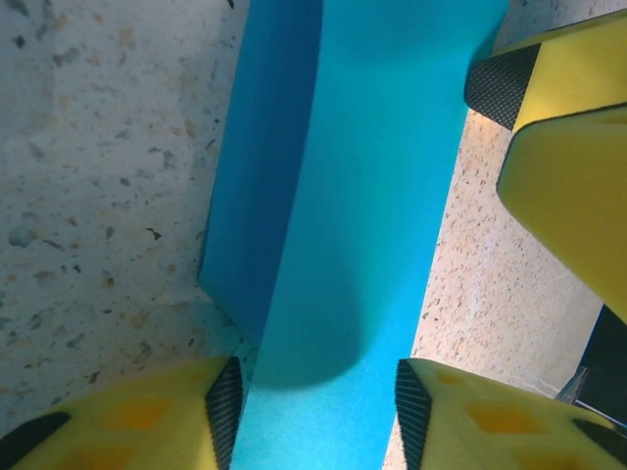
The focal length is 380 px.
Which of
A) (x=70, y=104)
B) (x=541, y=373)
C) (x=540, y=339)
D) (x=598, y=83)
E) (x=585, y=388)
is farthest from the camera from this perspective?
(x=585, y=388)

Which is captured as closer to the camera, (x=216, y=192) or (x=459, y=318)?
(x=216, y=192)

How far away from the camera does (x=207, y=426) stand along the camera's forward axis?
68 millimetres

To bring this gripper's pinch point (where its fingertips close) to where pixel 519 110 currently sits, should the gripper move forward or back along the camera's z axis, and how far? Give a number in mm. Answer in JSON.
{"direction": "forward", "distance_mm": 40}

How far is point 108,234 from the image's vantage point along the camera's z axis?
0.234 ft

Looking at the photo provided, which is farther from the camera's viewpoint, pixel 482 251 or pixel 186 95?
pixel 482 251

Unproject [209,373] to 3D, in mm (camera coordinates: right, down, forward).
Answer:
(-21, 28, 78)

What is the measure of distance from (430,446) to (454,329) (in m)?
0.140

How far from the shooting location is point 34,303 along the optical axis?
0.067 m

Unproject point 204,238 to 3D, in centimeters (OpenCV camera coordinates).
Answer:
(-2.4, 0.1, 8.5)

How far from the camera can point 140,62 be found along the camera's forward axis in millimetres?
66

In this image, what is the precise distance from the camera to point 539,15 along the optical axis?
0.504ft

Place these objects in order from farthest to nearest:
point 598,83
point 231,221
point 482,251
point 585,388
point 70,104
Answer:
point 585,388
point 482,251
point 598,83
point 231,221
point 70,104

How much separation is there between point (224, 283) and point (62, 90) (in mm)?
46

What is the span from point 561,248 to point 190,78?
0.239 feet

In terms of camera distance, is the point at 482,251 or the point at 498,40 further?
the point at 482,251

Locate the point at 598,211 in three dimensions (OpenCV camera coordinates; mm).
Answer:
(43, -4, 57)

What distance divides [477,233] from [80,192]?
163 mm

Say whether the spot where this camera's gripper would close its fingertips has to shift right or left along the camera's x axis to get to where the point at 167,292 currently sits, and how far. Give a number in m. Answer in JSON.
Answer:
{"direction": "left", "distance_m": 0.033}

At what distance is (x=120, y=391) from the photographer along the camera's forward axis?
0.230 feet

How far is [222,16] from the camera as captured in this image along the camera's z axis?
7.3 cm

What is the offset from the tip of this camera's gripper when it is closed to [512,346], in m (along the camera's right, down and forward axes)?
(0.147, 0.049, 0.188)

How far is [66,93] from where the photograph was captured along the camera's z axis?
0.198 ft

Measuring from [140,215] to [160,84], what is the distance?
2.5cm

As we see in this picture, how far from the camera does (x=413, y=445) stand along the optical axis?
78mm

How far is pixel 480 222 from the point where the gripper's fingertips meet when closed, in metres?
0.121
